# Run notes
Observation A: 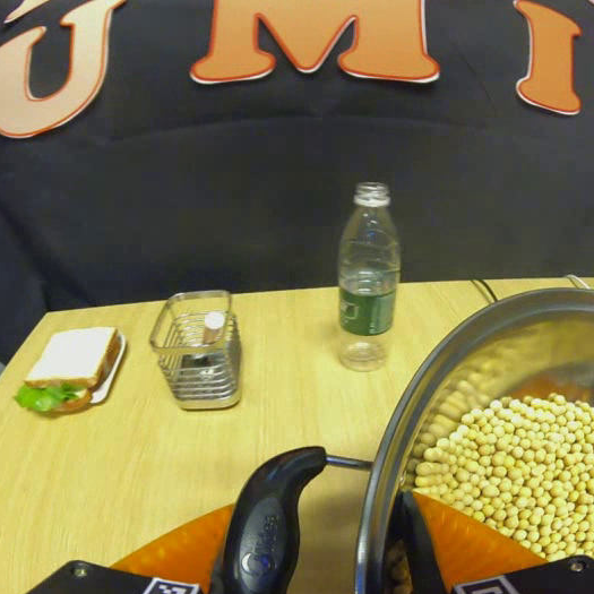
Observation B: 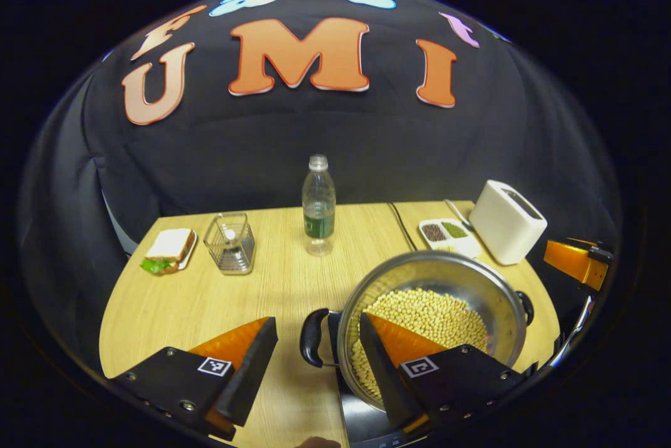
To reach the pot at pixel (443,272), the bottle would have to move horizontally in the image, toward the right.
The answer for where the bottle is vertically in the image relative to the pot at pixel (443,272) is up.
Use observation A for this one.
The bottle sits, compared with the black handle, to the right in the photo.
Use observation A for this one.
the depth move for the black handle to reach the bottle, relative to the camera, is farther
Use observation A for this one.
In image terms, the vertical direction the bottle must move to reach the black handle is down.
